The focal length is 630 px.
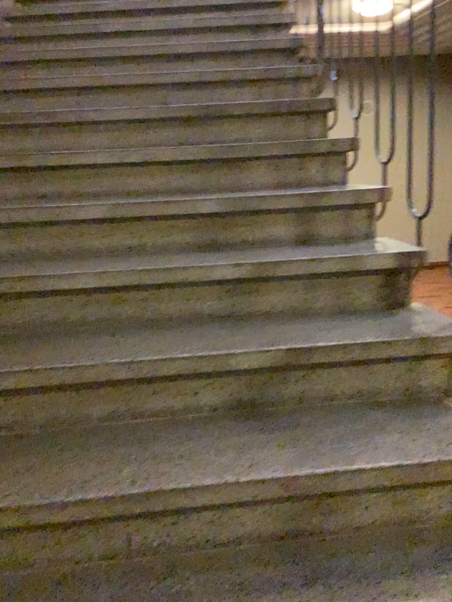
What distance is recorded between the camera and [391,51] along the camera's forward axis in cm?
207

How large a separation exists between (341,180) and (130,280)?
3.09 ft

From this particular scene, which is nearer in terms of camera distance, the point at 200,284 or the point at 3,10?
the point at 200,284

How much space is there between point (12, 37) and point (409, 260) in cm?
251

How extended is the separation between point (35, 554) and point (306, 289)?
0.98 m

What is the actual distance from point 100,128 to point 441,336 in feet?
5.20

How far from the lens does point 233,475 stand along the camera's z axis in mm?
1239

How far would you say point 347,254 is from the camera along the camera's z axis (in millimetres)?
1864

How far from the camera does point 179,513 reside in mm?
1274

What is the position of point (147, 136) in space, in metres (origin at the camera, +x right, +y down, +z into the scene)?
(-0.31, -0.64, 2.45)

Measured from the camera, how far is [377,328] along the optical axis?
1612 millimetres

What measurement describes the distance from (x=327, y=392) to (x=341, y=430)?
0.16m

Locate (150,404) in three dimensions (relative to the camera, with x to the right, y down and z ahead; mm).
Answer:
(-183, 251, 1523)

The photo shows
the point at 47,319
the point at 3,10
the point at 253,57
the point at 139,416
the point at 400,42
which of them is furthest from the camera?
the point at 3,10

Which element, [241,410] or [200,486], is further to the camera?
[241,410]

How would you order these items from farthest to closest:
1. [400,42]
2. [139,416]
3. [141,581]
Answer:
[400,42] → [139,416] → [141,581]

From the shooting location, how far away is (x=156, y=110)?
100 inches

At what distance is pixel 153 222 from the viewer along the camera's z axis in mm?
2087

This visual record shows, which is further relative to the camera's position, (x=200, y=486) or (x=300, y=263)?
(x=300, y=263)

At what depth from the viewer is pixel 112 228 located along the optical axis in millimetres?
2023

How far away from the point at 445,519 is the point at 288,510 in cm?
33

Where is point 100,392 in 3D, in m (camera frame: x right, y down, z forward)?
(-0.30, 0.22, 1.51)

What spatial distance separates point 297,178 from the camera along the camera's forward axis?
231cm
